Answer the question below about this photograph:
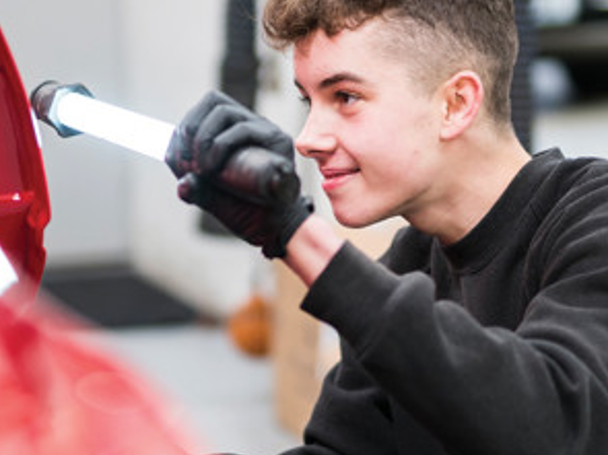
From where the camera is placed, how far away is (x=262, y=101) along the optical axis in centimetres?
502

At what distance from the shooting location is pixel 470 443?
1816 millimetres

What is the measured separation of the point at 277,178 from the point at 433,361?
21 cm

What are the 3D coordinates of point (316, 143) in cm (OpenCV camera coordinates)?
(1, -9, 210)

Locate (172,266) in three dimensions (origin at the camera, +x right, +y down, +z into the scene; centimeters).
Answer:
(-38, 11, 593)

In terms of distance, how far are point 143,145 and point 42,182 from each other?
539mm

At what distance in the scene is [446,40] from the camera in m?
2.12

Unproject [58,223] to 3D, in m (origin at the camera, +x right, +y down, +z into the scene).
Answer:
(-0.74, -0.01, 6.21)

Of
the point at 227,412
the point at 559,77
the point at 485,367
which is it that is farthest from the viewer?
the point at 559,77

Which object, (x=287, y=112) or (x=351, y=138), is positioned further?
(x=287, y=112)

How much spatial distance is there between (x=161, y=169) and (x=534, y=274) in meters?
3.75

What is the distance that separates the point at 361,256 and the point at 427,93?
36cm

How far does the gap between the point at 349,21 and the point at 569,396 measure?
49 centimetres

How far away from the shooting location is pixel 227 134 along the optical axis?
1.76 m

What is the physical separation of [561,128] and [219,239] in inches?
141

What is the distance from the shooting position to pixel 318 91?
213cm

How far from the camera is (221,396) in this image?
479 cm

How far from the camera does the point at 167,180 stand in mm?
5719

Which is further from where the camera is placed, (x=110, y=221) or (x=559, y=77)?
(x=559, y=77)

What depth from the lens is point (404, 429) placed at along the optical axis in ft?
7.35

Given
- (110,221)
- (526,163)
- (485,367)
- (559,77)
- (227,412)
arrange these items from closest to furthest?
(485,367) < (526,163) < (227,412) < (110,221) < (559,77)

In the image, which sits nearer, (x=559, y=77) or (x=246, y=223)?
(x=246, y=223)

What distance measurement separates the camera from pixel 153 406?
1.61 meters
